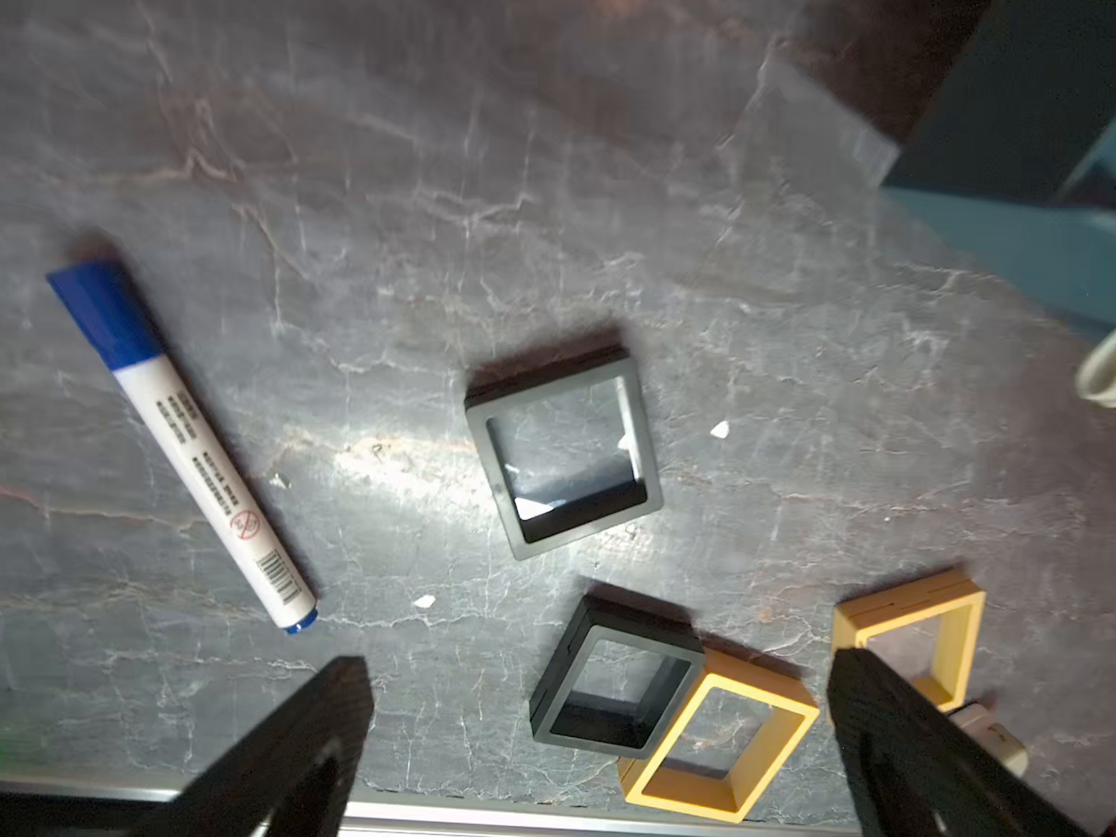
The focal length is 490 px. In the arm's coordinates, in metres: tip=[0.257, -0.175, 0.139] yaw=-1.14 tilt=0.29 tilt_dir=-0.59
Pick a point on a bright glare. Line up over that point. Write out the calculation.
Bright glare: at (393, 458)
Going straight down, the gripper lands at: (528, 429)
Offset right in the image: about -0.057 m
Offset up in the image: about -0.007 m
Image right, in the arm's axes = (cos(yaw), sin(yaw)) = (cos(-1.14), sin(-1.14)) = (0.418, -0.909)
Image up, in the arm's axes = (-sin(yaw), cos(yaw)) = (0.909, 0.418)
Move = offset right * image right + offset up * image up = -0.057 * (0.418, -0.909) + (-0.007) * (0.909, 0.418) = (-0.030, 0.049) m
Target = tip + move = (0.257, -0.175) + (-0.030, 0.049) = (0.227, -0.126) m
Distance to move = sqrt((-0.030)^2 + 0.049^2) = 0.057 m
Lined up to begin with (within 0.02 m)? 0.057 >= 0.02, so no
